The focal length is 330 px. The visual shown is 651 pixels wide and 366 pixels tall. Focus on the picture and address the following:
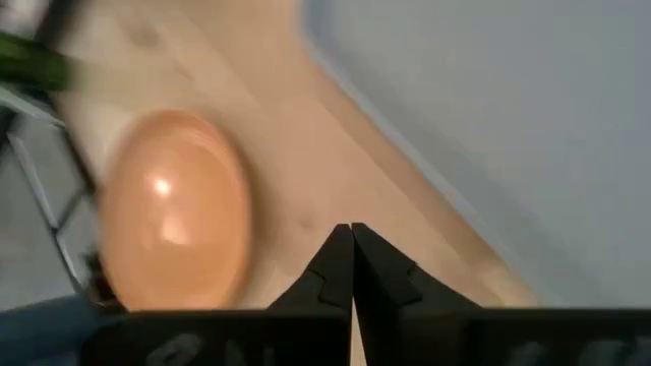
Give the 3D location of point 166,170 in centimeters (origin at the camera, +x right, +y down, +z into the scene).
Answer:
(-20.6, -1.7, 43.5)

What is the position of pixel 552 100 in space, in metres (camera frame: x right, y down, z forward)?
(0.161, -0.058, 0.228)

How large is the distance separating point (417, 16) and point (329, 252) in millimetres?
266

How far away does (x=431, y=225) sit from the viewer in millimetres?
266

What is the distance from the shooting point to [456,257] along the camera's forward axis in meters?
0.256

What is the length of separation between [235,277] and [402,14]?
1.007 feet

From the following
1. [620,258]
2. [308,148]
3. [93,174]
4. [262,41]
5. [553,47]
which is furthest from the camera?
[93,174]

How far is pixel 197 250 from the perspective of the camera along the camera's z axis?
399 mm

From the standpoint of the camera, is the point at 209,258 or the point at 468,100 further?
the point at 209,258

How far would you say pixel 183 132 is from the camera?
420mm

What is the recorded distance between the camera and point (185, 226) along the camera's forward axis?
1.351 ft

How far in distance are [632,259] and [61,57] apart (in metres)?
0.771

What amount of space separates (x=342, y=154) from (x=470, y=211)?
12.2 cm

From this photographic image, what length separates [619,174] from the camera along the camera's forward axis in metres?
0.208

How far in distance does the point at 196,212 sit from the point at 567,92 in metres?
0.380

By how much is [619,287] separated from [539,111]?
124mm

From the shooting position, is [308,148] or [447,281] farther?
[308,148]

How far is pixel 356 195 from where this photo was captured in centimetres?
29.9

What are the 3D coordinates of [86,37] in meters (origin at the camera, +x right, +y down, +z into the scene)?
(-0.397, -0.247, 0.551)

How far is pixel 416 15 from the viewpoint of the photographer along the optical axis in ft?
0.916

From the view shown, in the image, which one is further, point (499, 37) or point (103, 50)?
point (103, 50)

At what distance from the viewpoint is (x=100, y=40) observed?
532 millimetres

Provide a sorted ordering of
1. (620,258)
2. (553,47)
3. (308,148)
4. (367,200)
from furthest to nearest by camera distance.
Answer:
(308,148), (367,200), (553,47), (620,258)
